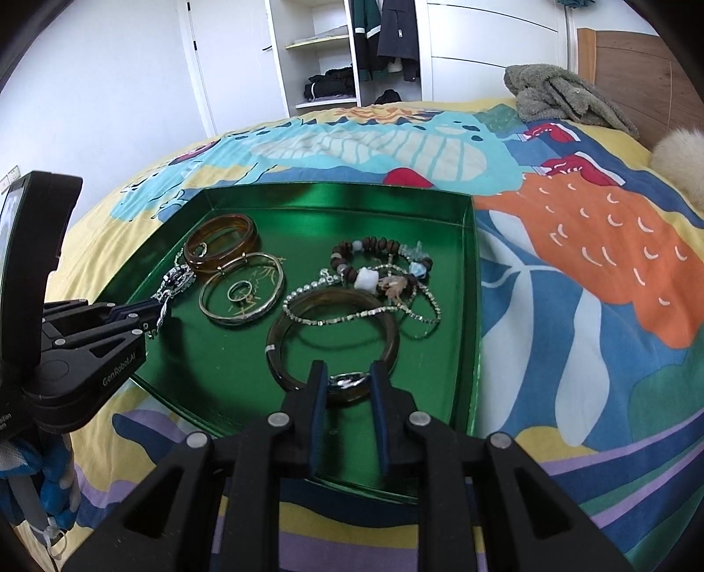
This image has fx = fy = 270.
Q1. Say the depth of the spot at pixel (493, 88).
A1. 81.9 centimeters

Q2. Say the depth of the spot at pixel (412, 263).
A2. 17.5 centimeters

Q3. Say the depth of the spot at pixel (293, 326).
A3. 16.4 centimeters

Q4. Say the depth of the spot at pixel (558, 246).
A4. 16.6 centimeters

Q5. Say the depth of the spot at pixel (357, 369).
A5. 14.2 centimeters

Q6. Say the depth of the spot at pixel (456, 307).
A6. 16.3 centimeters

